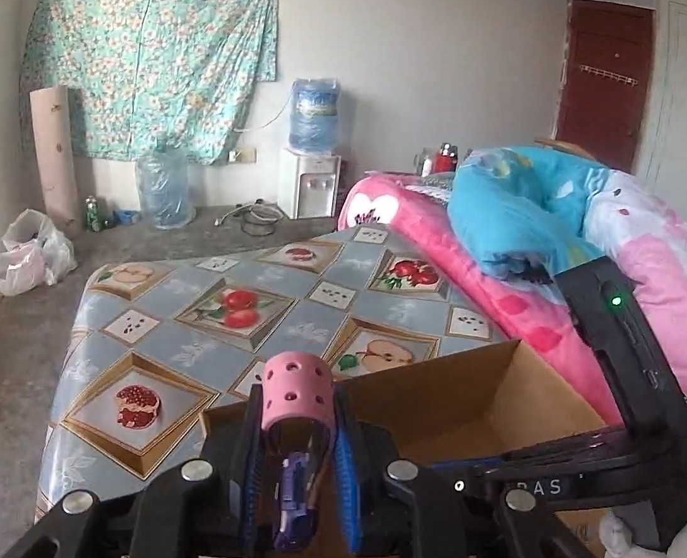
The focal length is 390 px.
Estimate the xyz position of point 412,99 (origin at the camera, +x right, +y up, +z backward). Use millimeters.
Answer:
(437, 1071, -2130)

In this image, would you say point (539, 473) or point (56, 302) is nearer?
point (539, 473)

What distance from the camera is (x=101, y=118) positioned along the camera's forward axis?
153.0cm

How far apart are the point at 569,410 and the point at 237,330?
0.39m

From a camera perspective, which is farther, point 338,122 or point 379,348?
point 338,122

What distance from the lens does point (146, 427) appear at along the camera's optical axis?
319 millimetres

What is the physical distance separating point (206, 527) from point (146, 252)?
1711mm

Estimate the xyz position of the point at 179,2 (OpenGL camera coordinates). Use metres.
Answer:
(-0.733, 1.378, -1.416)

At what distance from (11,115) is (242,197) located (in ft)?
4.43

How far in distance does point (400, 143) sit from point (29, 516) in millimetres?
2417

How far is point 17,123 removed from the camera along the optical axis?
126.6cm

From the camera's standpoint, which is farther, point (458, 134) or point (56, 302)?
point (458, 134)

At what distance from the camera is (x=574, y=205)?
2.298 ft

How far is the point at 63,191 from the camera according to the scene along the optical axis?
4.760ft

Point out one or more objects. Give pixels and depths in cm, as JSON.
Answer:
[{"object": "table", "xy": [140, 321], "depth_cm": 45.4}]

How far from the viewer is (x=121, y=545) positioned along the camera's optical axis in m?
0.05

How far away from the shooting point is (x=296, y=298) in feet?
1.81

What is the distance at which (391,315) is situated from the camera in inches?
21.50
